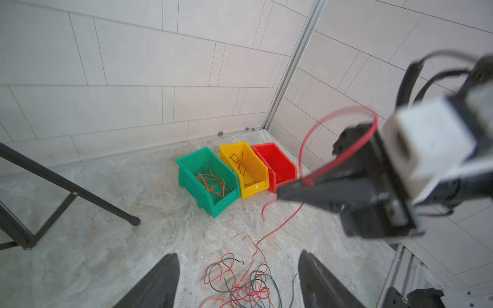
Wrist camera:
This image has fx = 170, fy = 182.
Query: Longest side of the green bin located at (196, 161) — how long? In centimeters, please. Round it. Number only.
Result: 18
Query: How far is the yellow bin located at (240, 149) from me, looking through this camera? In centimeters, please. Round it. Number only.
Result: 63
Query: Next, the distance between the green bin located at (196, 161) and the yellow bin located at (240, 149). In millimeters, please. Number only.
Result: 175
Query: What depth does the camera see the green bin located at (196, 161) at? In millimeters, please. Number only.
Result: 536
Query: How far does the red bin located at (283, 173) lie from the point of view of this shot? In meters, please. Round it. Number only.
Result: 0.66
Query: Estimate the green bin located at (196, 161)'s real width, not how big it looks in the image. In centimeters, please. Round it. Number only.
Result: 13
